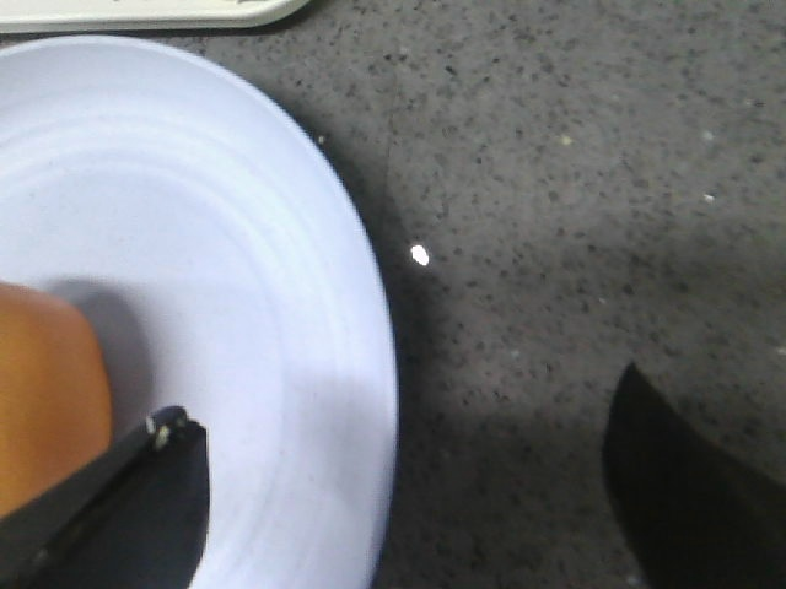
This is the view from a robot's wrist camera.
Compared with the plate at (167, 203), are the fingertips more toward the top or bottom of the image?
bottom
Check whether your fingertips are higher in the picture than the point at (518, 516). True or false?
true
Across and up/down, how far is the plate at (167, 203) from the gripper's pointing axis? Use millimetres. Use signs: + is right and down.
-76, -25
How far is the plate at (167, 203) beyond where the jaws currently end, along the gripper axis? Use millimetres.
97
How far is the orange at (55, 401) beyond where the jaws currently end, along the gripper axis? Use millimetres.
33
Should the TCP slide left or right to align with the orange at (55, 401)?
left
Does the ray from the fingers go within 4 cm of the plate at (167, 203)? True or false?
false
